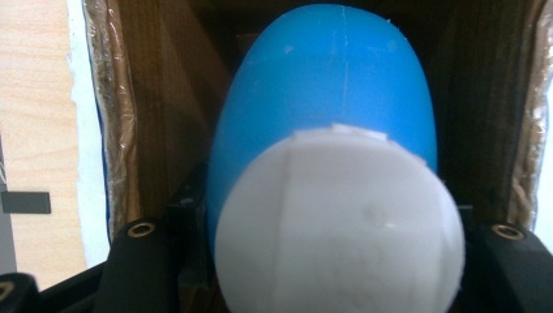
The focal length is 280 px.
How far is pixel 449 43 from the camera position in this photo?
95 millimetres

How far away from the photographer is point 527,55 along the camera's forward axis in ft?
0.212

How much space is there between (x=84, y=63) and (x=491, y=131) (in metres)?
0.274

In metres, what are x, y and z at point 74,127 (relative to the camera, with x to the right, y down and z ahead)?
(-0.180, -0.027, 0.251)

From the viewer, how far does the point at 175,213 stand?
74 mm

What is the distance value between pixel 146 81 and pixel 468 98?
0.304 ft

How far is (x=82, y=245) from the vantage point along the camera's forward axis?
271 millimetres

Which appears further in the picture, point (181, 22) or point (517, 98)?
point (181, 22)

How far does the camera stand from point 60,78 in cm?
24.5

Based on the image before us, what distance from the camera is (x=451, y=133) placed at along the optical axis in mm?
93

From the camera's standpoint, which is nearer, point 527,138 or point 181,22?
point 527,138

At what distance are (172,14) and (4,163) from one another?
281 millimetres

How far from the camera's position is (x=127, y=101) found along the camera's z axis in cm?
6.6

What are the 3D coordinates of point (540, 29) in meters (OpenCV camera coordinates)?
(0.059, -0.028, 0.063)

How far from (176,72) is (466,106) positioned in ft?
0.305

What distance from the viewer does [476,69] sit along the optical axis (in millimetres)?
81

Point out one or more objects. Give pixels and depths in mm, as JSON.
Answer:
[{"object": "box", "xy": [163, 98], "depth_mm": 85}]
